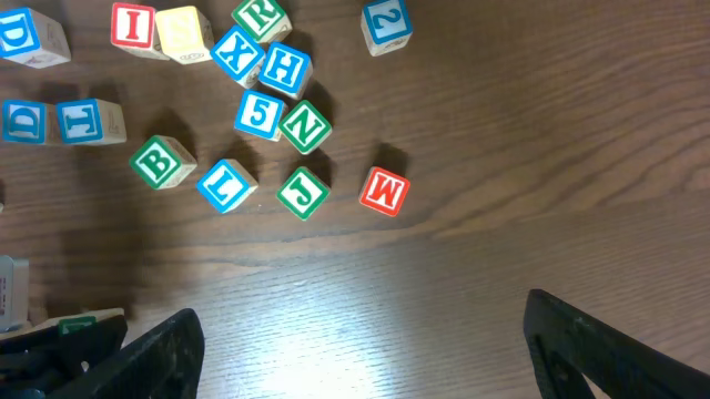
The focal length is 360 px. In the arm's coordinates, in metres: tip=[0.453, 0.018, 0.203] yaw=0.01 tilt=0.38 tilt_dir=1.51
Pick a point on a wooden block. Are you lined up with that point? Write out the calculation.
Wooden block: at (33, 39)
Spot straight below the gripper: (345, 227)
Error right in the image ≈ -0.224 m
Error up in the image ≈ 0.140 m
Image right, in the arm's axes = (cos(yaw), sin(yaw)) = (cos(0.01), sin(0.01)) = (1.000, 0.010)
Image up, in the arm's axes = (-sin(yaw), cos(yaw)) = (-0.010, 1.000)
Move = error right * image right + error up * image up = -0.224 * (1.000, 0.010) + 0.140 * (-0.010, 1.000) = (-0.225, 0.138) m
Target = tip + move = (0.453, 0.018) + (-0.225, 0.138) = (0.228, 0.156) m
Distance to move = sqrt((-0.225)^2 + 0.138^2) = 0.264 m
Lined up (within 0.02 m)? 0.264 >= 0.02, so no
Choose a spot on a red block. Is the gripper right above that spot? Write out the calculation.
Red block: at (385, 188)
Spot straight below the gripper: (345, 227)
Error right in the image ≈ 0.030 m
Error up in the image ≈ 0.033 m
Image right, in the arm's axes = (cos(yaw), sin(yaw)) = (cos(0.01), sin(0.01)) = (1.000, 0.010)
Image up, in the arm's axes = (-sin(yaw), cos(yaw)) = (-0.010, 1.000)
Move = error right * image right + error up * image up = 0.030 * (1.000, 0.010) + 0.033 * (-0.010, 1.000) = (0.030, 0.033) m
Target = tip + move = (0.453, 0.018) + (0.030, 0.033) = (0.483, 0.051) m
Distance to move = sqrt(0.030^2 + 0.033^2) = 0.045 m
Lined up (within 0.02 m)? 0.045 >= 0.02, so no
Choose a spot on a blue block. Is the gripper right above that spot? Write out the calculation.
Blue block: at (262, 109)
Spot straight below the gripper: (345, 227)
Error right in the image ≈ -0.061 m
Error up in the image ≈ 0.092 m
Image right, in the arm's axes = (cos(yaw), sin(yaw)) = (cos(0.01), sin(0.01)) = (1.000, 0.010)
Image up, in the arm's axes = (-sin(yaw), cos(yaw)) = (-0.010, 1.000)
Move = error right * image right + error up * image up = -0.061 * (1.000, 0.010) + 0.092 * (-0.010, 1.000) = (-0.062, 0.091) m
Target = tip + move = (0.453, 0.018) + (-0.062, 0.091) = (0.391, 0.109) m
Distance to move = sqrt((-0.062)^2 + 0.091^2) = 0.110 m
Lined up (within 0.02 m)? 0.110 >= 0.02, so no
